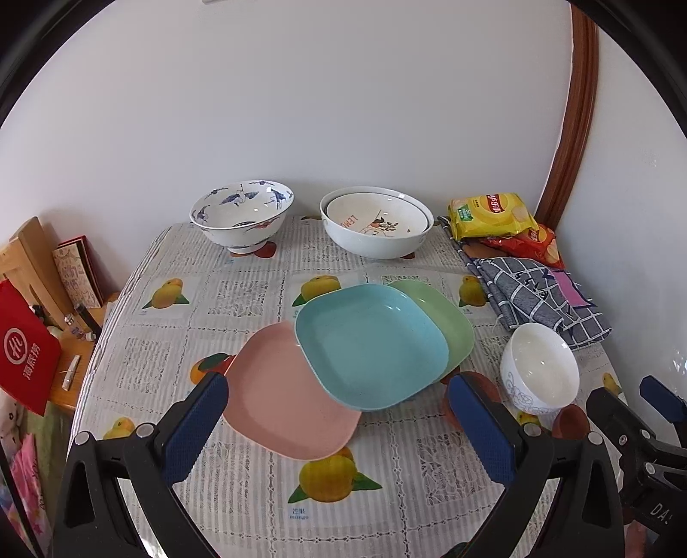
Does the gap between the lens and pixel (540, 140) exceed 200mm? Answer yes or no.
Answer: yes
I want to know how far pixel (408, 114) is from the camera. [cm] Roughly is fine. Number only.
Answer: 41
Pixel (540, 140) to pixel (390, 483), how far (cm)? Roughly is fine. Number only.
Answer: 77
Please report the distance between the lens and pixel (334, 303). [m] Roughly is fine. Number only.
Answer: 0.29
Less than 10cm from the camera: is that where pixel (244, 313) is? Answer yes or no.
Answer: no
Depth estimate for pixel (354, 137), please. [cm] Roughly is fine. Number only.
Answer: 44
